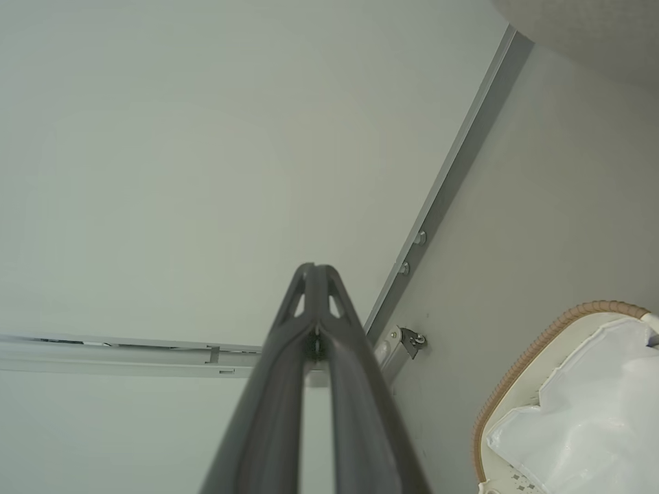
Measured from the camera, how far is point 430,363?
783mm

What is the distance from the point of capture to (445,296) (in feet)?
2.51

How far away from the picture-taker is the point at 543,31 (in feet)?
0.95

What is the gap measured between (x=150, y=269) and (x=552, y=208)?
0.77 metres

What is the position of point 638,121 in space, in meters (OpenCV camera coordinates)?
(0.398, -0.161, 0.442)

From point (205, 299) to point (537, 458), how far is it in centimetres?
68.0

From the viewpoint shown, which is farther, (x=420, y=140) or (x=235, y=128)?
(x=420, y=140)

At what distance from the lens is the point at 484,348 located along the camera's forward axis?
64.0 centimetres

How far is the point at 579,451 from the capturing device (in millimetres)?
401

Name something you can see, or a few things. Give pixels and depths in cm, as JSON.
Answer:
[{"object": "seat", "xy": [621, 41], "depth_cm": 22.6}, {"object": "basket", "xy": [525, 363], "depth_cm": 39.2}]

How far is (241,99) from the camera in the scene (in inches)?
22.16

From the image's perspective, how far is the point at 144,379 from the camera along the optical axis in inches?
28.12

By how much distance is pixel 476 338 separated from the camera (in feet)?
2.18

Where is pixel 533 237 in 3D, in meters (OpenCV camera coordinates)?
(0.336, -0.015, 0.575)

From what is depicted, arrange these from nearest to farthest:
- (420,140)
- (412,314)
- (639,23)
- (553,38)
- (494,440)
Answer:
(639,23)
(553,38)
(494,440)
(420,140)
(412,314)

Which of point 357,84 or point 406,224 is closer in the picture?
point 357,84

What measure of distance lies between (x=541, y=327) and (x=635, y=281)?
5.81 inches

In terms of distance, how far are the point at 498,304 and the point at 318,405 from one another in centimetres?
47.7
